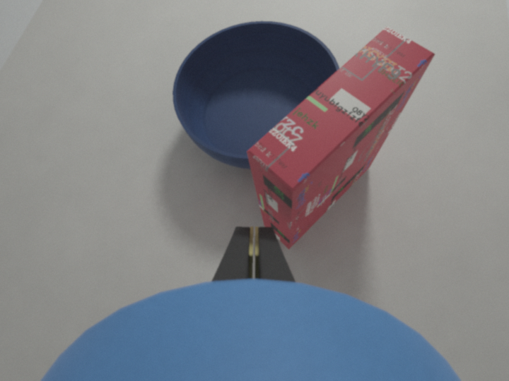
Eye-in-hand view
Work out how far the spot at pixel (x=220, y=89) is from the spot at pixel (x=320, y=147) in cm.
About 15.8 centimeters.

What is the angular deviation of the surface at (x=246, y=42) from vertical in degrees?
About 12°.

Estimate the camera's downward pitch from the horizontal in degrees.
About 68°.

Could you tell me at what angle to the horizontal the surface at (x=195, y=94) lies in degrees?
About 63°.

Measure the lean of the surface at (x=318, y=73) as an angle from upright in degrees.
About 22°.

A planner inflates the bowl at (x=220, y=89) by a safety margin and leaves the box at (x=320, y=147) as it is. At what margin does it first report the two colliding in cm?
About 0.7 centimeters.

